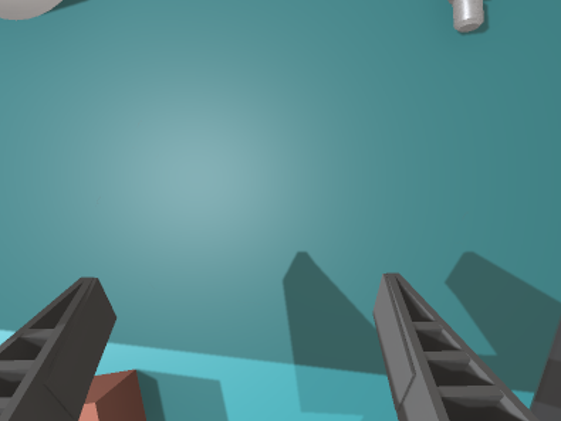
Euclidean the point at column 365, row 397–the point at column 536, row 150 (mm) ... 138
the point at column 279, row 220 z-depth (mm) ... 182
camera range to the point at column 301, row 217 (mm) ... 179
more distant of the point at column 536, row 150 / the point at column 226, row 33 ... point at column 226, row 33
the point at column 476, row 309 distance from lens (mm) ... 166
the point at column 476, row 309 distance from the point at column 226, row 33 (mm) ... 178
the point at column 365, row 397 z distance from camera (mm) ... 178
